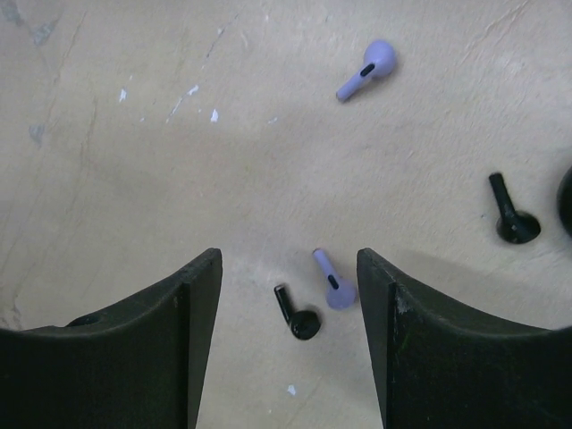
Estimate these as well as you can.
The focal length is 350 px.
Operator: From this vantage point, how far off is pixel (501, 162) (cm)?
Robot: 15.7 cm
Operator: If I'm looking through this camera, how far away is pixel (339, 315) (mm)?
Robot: 188 mm
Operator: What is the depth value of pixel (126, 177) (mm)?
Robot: 230 mm
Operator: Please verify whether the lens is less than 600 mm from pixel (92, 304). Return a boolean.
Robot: True
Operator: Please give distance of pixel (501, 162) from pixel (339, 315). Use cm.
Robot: 10.9 cm
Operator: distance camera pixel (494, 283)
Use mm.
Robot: 162 mm
